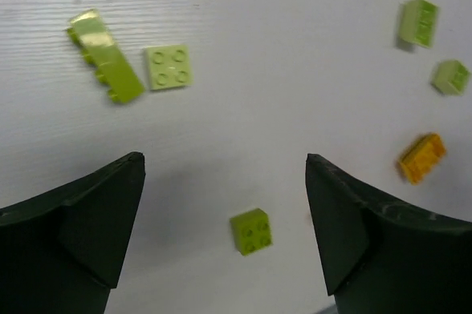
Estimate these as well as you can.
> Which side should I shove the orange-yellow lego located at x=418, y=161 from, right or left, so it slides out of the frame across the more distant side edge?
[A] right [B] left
A
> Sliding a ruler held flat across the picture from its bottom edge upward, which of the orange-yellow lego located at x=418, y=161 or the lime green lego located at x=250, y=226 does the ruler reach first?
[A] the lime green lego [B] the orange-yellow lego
A
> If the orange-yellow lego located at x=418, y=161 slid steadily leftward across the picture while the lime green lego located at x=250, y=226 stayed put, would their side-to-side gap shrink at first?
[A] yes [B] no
A
